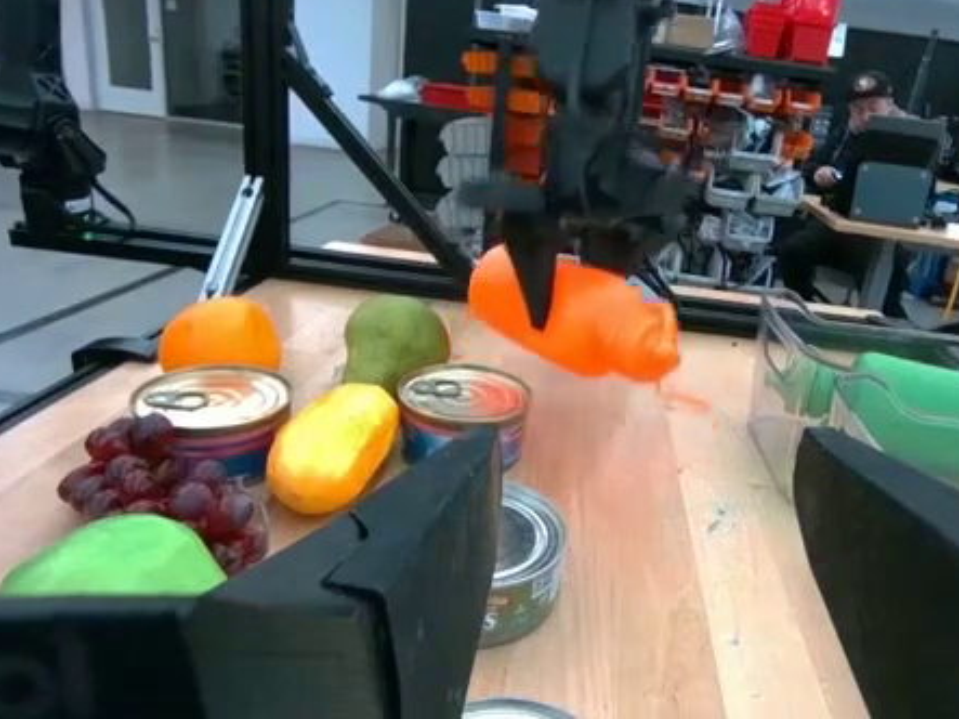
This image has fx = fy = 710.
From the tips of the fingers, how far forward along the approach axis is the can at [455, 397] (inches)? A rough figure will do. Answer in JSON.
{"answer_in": 12}
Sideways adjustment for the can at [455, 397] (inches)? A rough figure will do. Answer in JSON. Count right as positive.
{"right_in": -3}
